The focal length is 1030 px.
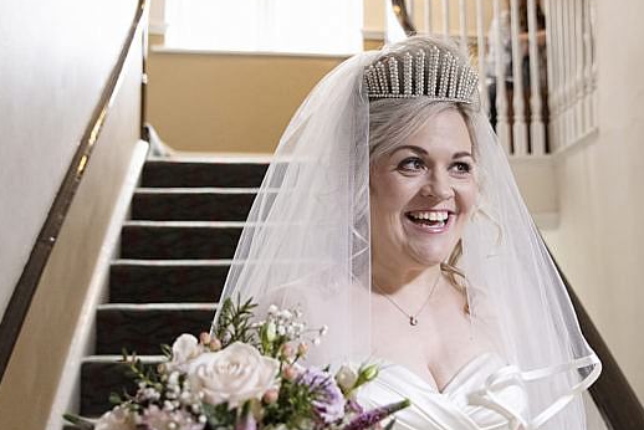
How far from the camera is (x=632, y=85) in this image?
4.81m

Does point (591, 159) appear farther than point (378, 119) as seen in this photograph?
Yes

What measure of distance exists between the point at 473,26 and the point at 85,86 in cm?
366

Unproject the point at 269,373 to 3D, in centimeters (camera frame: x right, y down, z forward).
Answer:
(-6, 18, 120)

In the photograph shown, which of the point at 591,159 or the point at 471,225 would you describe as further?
the point at 591,159

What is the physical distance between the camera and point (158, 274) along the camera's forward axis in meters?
4.40

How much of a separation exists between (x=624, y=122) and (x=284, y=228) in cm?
320

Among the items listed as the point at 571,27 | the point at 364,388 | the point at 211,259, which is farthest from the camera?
the point at 571,27

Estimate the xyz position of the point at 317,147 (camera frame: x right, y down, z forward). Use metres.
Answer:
(-0.01, -0.14, 2.12)

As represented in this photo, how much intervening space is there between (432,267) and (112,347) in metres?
2.25

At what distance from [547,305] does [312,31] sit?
239 inches

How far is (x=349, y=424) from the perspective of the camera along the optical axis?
1242 mm

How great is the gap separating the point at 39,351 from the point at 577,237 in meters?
3.33

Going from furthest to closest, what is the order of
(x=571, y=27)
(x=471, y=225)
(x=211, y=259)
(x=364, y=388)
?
(x=571, y=27), (x=211, y=259), (x=471, y=225), (x=364, y=388)

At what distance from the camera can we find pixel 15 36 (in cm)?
280

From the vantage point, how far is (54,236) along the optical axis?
3.13 m

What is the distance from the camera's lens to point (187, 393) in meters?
1.19

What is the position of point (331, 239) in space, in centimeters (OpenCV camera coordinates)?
(2, 5, 202)

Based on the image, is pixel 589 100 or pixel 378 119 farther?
pixel 589 100

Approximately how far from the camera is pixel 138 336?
408 centimetres

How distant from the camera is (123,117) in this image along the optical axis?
5.05 metres

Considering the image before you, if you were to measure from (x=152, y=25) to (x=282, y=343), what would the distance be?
6.73 metres

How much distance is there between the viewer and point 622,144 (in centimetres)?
490
